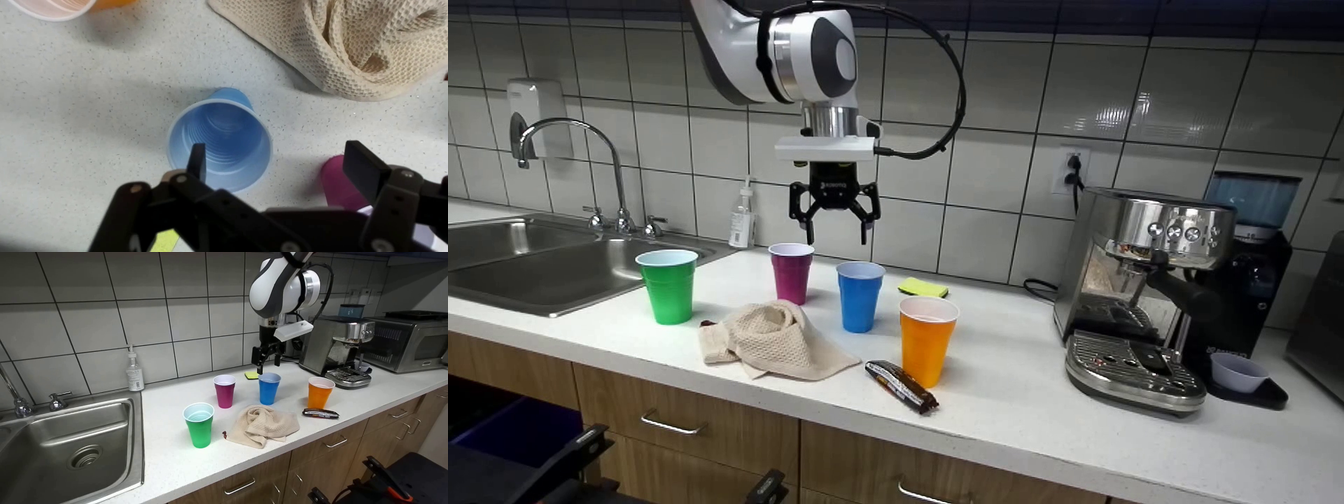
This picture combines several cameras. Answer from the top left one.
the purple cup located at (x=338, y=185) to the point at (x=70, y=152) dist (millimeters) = 366
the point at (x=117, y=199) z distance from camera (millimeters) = 102
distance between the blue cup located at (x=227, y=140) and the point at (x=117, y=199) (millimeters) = 228
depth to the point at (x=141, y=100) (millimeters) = 339
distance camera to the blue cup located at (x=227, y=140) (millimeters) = 325
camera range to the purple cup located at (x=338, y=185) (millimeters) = 301
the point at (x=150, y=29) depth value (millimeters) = 304
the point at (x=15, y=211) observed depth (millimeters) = 428
